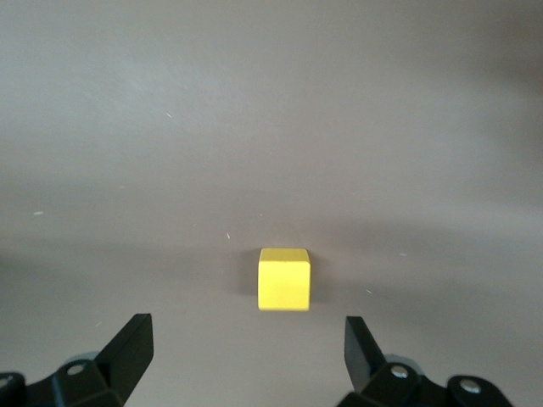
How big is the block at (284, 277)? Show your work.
Real size ≈ 6.3 cm
Edges: (284, 248), (284, 309)
Apparent size = 309 - 248 = 61 px
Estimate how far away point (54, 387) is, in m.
0.099
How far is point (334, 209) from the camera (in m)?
0.347
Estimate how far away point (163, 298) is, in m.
0.375
